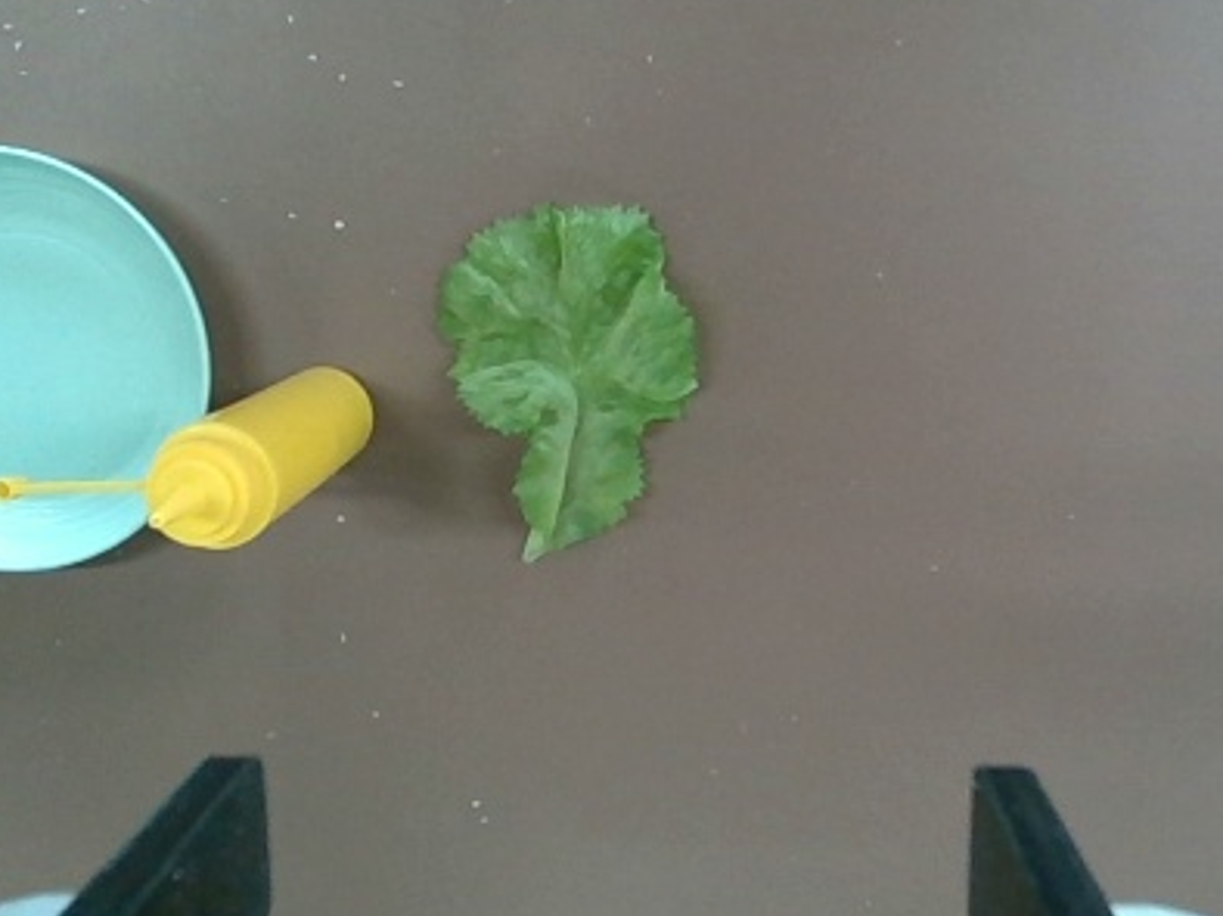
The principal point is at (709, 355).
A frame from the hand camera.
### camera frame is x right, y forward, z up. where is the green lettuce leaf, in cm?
(-6.6, 55.7, 1.3)

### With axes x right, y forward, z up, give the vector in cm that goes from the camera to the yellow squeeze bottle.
(-17.2, 42.7, -4.2)

